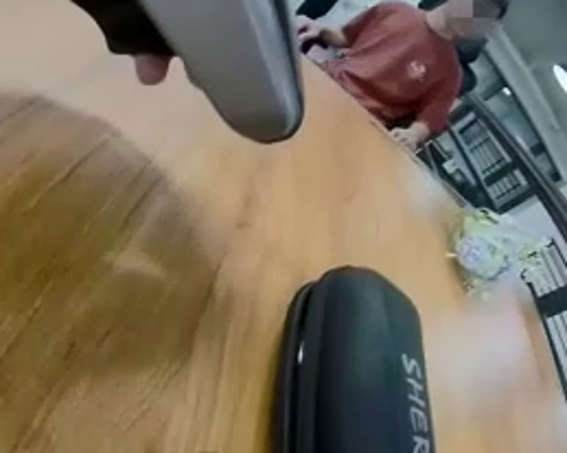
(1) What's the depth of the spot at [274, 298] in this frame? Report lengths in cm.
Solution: approximately 18.1 cm
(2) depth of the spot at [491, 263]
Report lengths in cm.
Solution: approximately 37.2 cm
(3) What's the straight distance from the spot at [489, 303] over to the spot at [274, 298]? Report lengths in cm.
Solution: approximately 40.1 cm
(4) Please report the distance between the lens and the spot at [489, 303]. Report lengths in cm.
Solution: approximately 42.7 cm
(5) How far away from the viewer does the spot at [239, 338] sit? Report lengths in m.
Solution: approximately 0.153 m
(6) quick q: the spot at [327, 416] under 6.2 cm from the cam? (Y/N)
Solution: N
